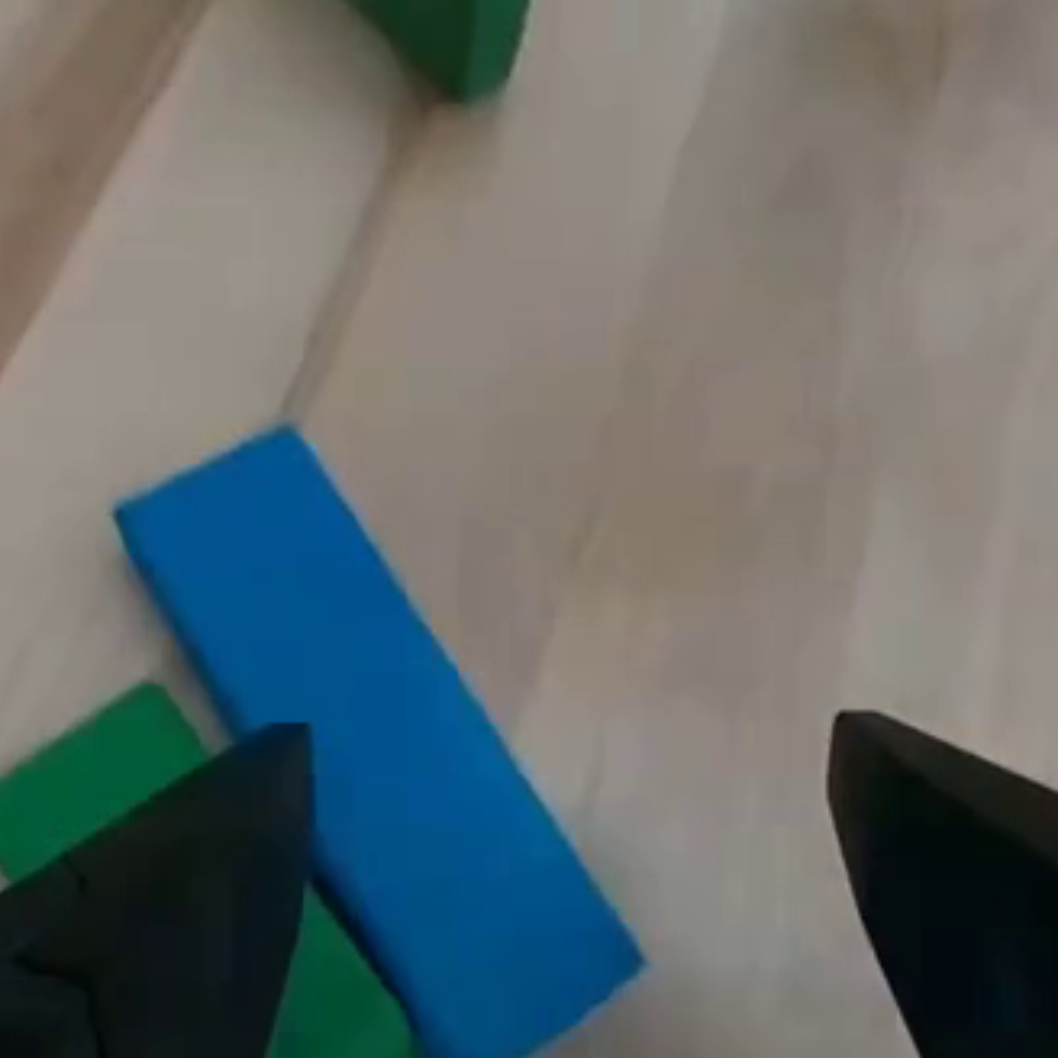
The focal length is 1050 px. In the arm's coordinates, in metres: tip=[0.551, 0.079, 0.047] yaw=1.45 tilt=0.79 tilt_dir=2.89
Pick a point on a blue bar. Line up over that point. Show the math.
Blue bar: at (379, 791)
Where the gripper would land: (518, 816)
Gap right in the picture: about -0.017 m
Gap up in the picture: about 0.003 m
Picture right, in the arm's axes = (cos(yaw), sin(yaw)) = (cos(1.45), sin(1.45)) = (0.121, 0.993)
Picture up, in the arm's axes = (-sin(yaw), cos(yaw)) = (-0.993, 0.121)
Move = gap right * picture right + gap up * picture up = -0.017 * (0.121, 0.993) + 0.003 * (-0.993, 0.121) = (-0.005, -0.017) m
Goal = tip + move = (0.551, 0.079) + (-0.005, -0.017) = (0.546, 0.062) m
Distance to move = sqrt((-0.005)^2 + (-0.017)^2) = 0.018 m
Already lined up (within 0.02 m)? 0.018 < 0.02, so yes
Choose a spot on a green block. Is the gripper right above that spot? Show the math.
Green block: at (101, 778)
Where the gripper would land: (518, 816)
Gap right in the picture: about -0.054 m
Gap up in the picture: about 0.005 m
Picture right, in the arm's axes = (cos(yaw), sin(yaw)) = (cos(1.45), sin(1.45)) = (0.121, 0.993)
Picture up, in the arm's axes = (-sin(yaw), cos(yaw)) = (-0.993, 0.121)
Move = gap right * picture right + gap up * picture up = -0.054 * (0.121, 0.993) + 0.005 * (-0.993, 0.121) = (-0.011, -0.053) m
Goal = tip + move = (0.551, 0.079) + (-0.011, -0.053) = (0.540, 0.026) m
Distance to move = sqrt((-0.011)^2 + (-0.053)^2) = 0.054 m
Lined up (within 0.02 m)? 0.054 >= 0.02, so no
